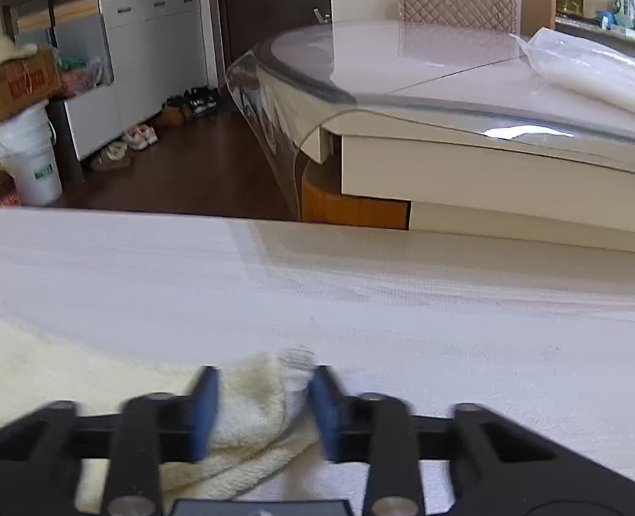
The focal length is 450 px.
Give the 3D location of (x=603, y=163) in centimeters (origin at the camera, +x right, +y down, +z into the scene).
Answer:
(18.1, -6.0, 23.4)

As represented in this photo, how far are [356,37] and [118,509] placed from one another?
1.918 feet

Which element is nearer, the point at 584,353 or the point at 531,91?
the point at 584,353

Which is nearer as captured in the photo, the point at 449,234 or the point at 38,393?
the point at 38,393

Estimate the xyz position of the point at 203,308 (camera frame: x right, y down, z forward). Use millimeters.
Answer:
(-62, 28, 238)

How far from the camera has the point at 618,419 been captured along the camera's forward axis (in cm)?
16.4

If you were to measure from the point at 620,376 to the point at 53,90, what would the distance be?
2210 mm

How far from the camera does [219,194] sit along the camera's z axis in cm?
182.2

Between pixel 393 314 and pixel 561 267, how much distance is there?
12.9cm

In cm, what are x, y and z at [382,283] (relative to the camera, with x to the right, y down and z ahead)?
(3.7, 1.4, 25.5)

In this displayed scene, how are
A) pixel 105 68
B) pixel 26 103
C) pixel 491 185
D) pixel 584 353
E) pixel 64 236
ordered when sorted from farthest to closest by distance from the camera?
pixel 105 68 → pixel 26 103 → pixel 64 236 → pixel 491 185 → pixel 584 353

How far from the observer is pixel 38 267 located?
27.2 cm

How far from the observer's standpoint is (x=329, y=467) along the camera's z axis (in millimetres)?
157

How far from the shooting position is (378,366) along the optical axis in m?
0.202

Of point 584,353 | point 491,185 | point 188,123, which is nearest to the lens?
point 584,353

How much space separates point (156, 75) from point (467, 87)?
8.590 feet

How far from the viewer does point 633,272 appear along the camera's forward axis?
259 millimetres

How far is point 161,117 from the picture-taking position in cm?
254.8

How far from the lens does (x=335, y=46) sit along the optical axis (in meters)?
0.454

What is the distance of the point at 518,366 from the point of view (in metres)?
0.198

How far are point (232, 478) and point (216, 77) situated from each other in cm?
337.0

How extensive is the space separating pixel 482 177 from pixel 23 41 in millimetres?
2427

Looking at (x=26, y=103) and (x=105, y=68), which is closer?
(x=26, y=103)
